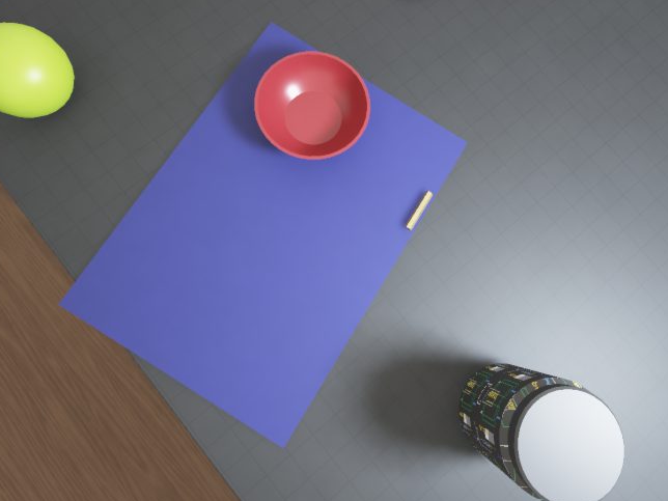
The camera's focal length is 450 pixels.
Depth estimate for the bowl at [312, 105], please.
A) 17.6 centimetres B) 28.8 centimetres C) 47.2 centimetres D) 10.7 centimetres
C) 47.2 centimetres

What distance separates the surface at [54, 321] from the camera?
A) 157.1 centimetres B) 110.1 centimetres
B) 110.1 centimetres

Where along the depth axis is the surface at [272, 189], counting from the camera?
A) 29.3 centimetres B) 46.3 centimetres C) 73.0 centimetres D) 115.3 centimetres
B) 46.3 centimetres

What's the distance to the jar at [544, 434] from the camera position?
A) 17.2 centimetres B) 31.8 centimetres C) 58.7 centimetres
B) 31.8 centimetres

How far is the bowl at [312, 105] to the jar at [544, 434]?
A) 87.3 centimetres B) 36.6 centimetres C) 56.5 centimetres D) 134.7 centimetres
B) 36.6 centimetres

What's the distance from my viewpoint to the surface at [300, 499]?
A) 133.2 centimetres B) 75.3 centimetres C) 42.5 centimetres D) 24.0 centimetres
C) 42.5 centimetres

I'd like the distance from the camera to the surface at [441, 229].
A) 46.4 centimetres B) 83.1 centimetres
A) 46.4 centimetres

